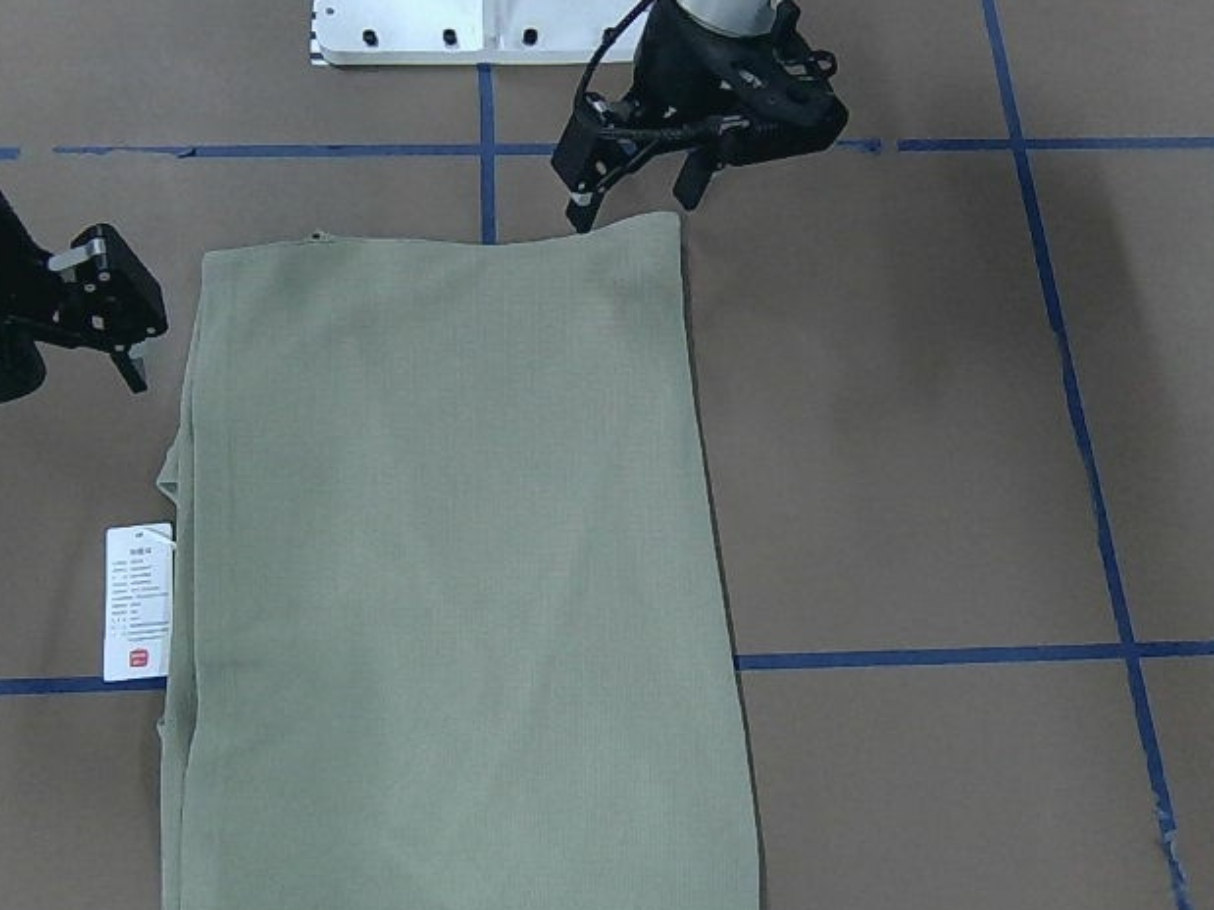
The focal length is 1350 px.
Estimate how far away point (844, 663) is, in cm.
84.4
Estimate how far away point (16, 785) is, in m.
0.789
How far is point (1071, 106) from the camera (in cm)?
103.9
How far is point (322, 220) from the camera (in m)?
0.965
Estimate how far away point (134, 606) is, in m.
0.839
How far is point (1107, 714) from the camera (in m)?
0.843
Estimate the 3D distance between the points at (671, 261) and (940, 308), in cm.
19.5
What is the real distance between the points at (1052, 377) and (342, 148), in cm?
53.4
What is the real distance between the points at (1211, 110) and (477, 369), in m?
0.610
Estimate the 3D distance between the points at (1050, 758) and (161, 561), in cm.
56.2
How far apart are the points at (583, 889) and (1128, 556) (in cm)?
41.7
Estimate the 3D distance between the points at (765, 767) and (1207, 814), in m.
0.267
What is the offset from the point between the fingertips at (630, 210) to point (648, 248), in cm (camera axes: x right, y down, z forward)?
1.3, 2.4, 0.9
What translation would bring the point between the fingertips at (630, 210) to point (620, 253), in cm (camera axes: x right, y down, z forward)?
-0.7, 2.8, 0.9
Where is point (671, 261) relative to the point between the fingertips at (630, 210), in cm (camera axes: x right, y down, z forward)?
2.9, 3.4, 0.5
